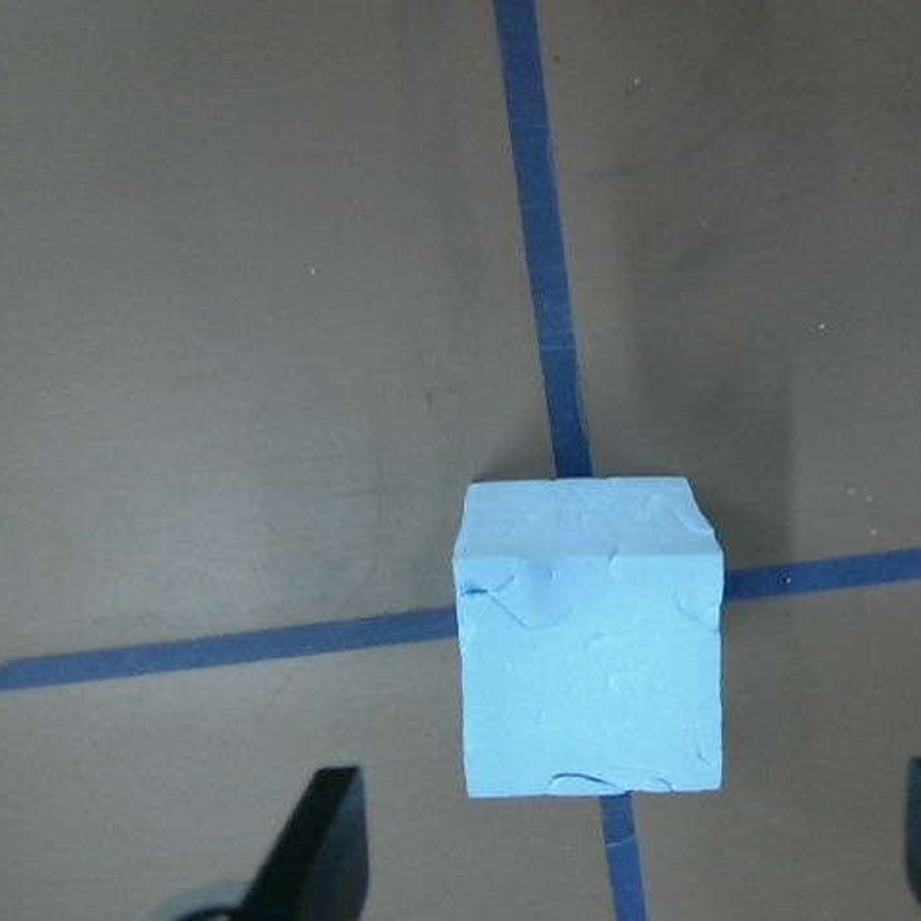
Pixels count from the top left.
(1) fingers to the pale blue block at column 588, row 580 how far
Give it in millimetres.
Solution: 48
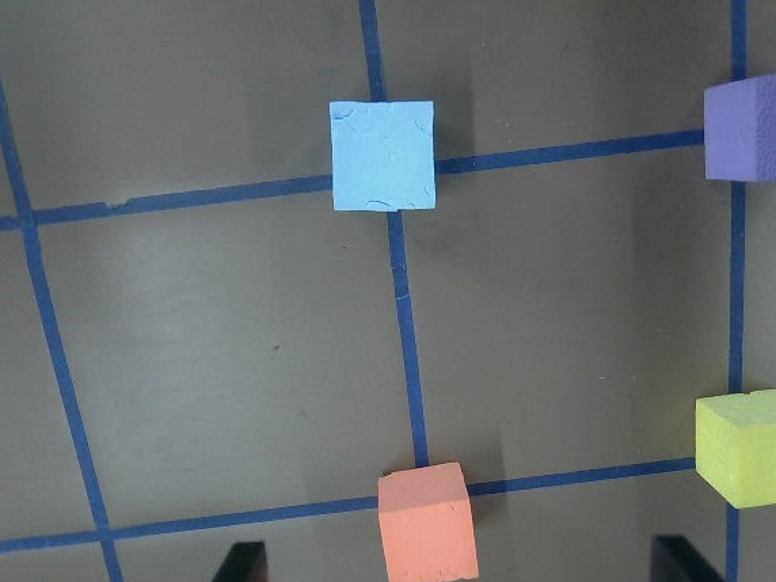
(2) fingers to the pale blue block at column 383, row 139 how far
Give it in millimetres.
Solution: 260
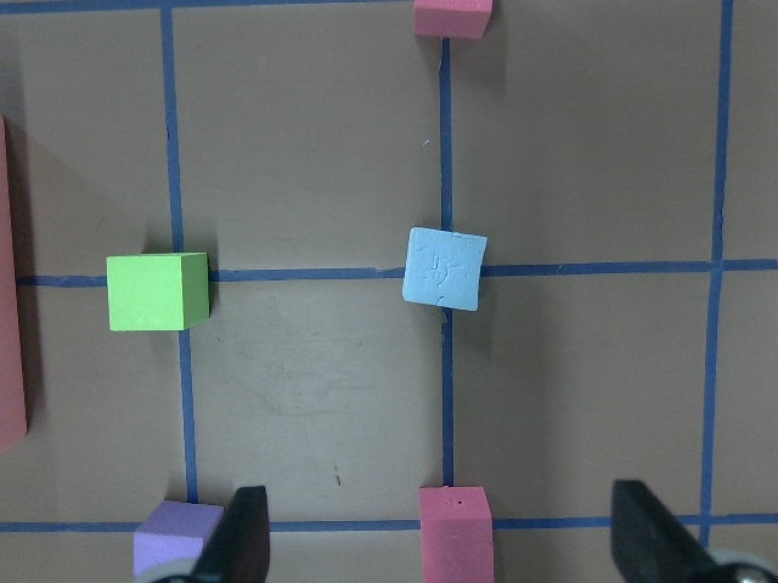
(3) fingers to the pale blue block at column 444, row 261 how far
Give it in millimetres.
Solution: 298
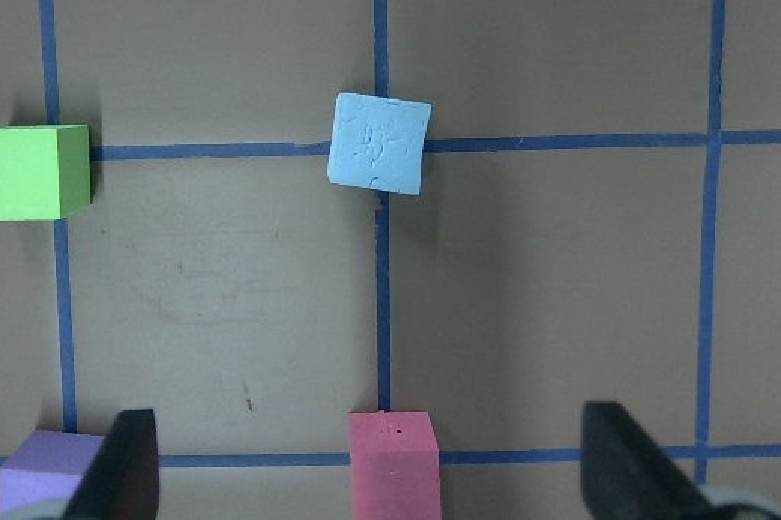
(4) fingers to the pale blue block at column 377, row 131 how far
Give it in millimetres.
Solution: 302
